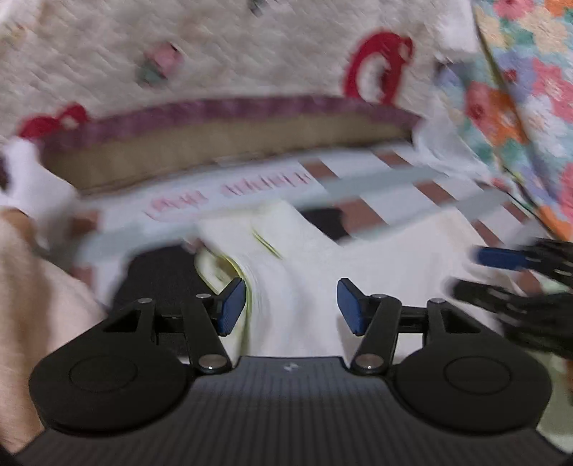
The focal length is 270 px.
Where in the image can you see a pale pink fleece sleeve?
(32, 294)

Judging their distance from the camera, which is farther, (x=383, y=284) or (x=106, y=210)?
(x=106, y=210)

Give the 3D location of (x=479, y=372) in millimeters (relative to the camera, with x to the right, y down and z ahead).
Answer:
(48, 37, 46)

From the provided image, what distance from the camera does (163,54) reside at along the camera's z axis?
1.036 ft

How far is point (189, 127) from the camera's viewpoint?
415 millimetres

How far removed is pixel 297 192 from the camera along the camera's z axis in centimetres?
42.7

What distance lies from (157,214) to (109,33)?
0.994 feet

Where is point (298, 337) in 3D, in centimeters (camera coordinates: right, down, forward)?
(0.9, 9.8, 21.5)

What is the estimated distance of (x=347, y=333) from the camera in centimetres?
22.5

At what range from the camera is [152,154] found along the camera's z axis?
416 mm

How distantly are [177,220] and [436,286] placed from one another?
0.351 meters

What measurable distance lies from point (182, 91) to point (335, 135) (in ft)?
1.082

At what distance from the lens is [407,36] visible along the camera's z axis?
0.437 metres

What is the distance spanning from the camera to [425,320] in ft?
0.281

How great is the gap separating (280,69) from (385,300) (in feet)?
1.426

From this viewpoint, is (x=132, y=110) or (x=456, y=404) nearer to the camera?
(x=456, y=404)

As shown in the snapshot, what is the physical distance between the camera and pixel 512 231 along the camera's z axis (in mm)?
395

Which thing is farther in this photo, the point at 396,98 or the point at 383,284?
the point at 396,98
